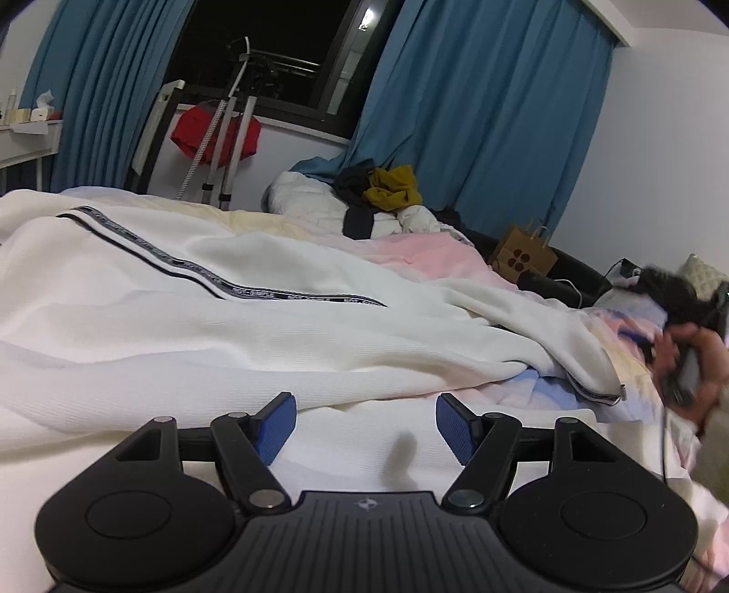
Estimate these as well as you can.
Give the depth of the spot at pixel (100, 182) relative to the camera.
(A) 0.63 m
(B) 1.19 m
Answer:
(B) 1.19 m
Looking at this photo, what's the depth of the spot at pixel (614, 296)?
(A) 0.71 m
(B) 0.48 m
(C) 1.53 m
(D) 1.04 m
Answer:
(D) 1.04 m
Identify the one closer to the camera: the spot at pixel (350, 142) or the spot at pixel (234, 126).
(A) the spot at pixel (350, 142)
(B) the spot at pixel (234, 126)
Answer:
(B) the spot at pixel (234, 126)
